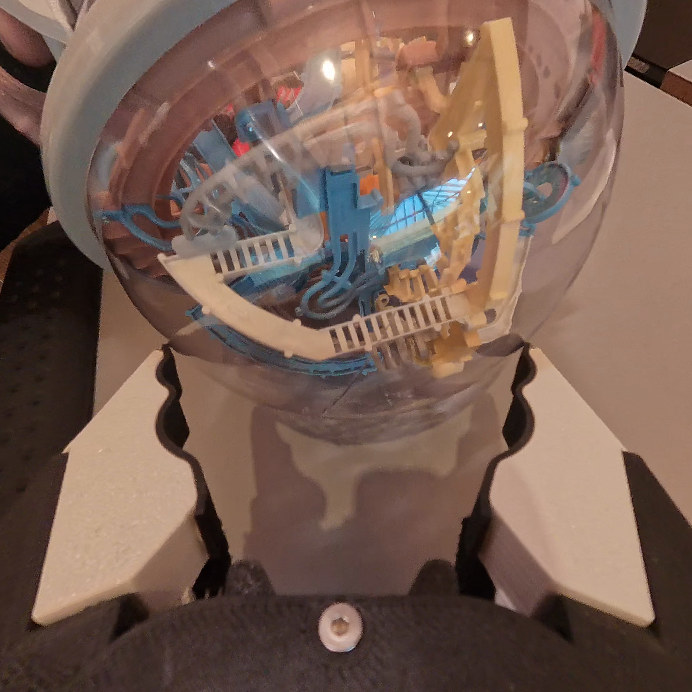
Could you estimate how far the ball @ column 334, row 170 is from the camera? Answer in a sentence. It's roughly 82 millimetres from the lens.
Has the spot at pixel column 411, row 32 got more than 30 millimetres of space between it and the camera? Yes
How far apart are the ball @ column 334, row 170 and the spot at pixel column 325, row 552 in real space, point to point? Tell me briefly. Roughly 179 millimetres.
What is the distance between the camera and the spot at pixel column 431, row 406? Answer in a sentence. The spot at pixel column 431, row 406 sits about 142 millimetres away.
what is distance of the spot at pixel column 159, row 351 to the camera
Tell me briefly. Roughly 118 millimetres.
